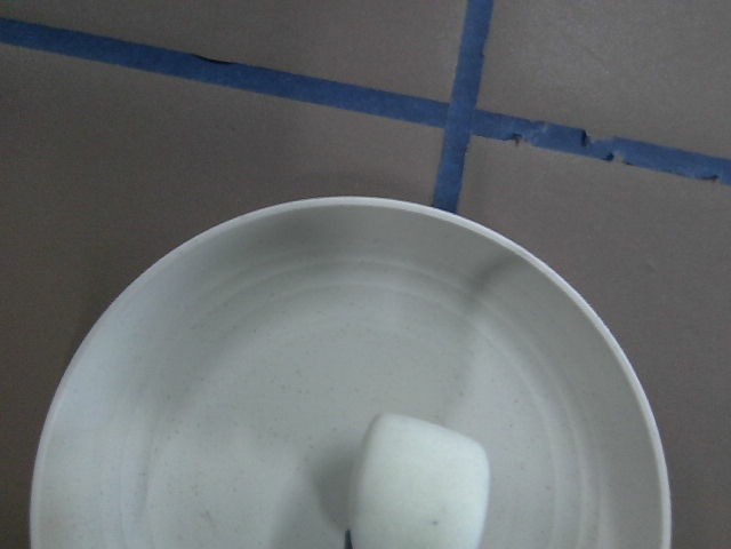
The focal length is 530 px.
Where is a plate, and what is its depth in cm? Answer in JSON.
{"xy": [217, 400], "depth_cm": 18.9}
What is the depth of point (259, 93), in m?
0.200
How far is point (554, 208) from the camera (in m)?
0.198
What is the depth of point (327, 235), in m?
0.179
